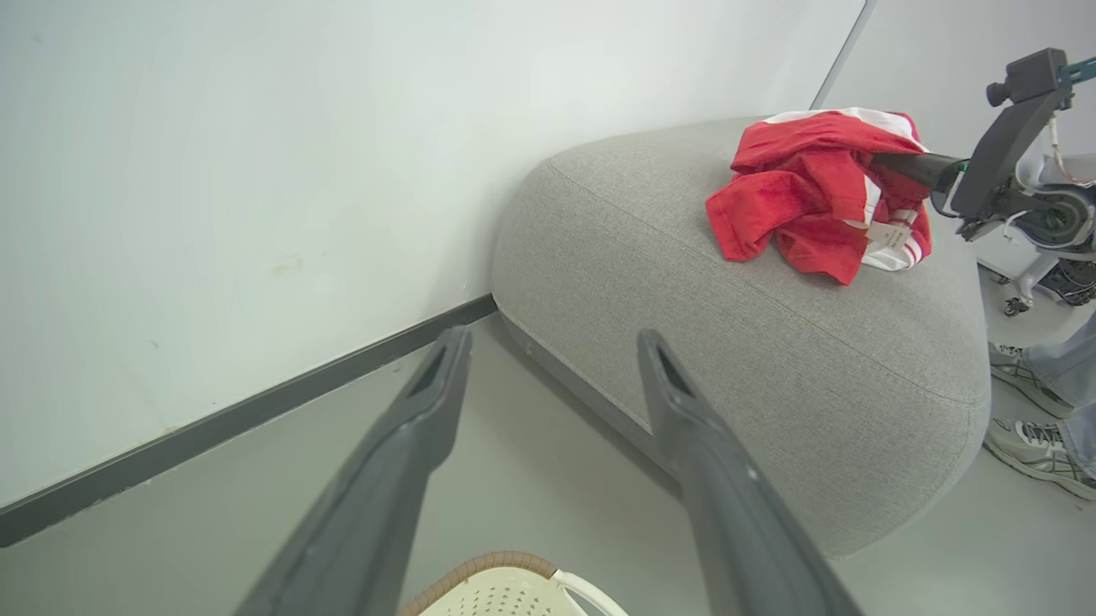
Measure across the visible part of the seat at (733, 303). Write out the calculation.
Actual size ≈ 52.0 cm
Edges: (524, 178), (977, 451)
Apparent size = sqrt((977 - 524)^2 + (451 - 178)^2) = 529 px
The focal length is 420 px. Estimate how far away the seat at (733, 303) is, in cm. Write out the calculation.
Depth = focal length * actual size / apparent size = 420 * 52.0 / 529 = 41.3 cm
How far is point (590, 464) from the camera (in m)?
0.585
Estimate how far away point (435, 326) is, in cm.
66.2
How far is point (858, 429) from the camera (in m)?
0.353
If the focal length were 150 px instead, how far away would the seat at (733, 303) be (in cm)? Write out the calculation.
Depth = focal length * actual size / apparent size = 150 * 52.0 / 529 = 14.7 cm
